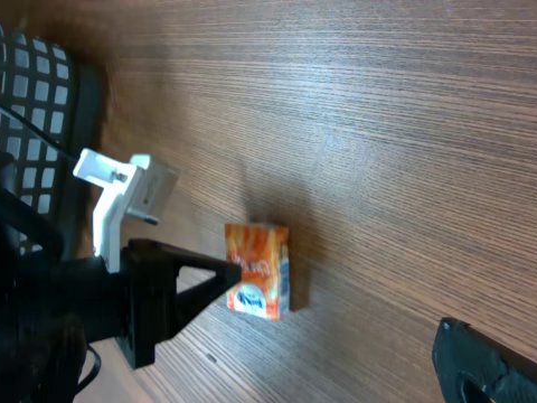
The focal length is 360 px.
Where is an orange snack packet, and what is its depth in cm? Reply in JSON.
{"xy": [256, 242], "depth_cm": 28.6}
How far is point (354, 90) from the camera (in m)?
0.262
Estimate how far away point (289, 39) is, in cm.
29.5
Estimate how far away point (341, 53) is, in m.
0.267
